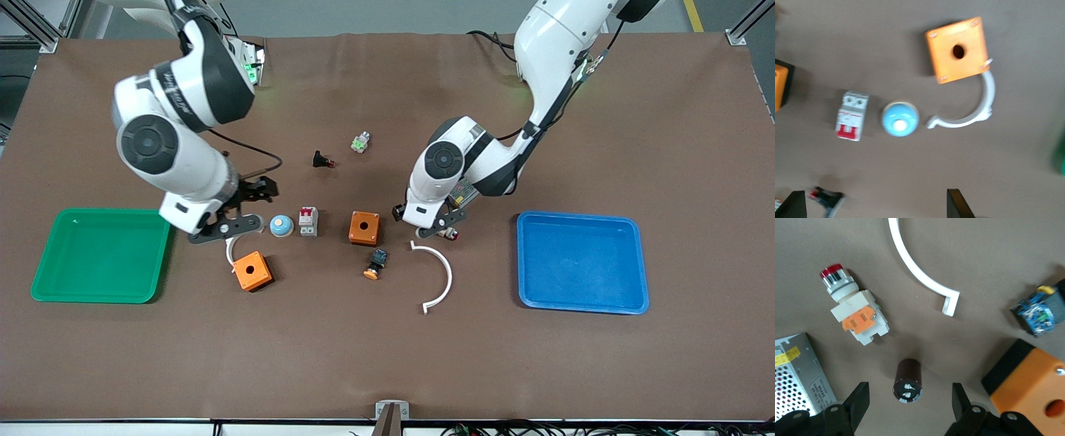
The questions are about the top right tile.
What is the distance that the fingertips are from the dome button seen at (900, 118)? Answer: ~0.241 metres
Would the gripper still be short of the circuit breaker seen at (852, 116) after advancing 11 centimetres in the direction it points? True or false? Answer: True
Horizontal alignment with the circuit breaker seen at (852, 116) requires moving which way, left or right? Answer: Left
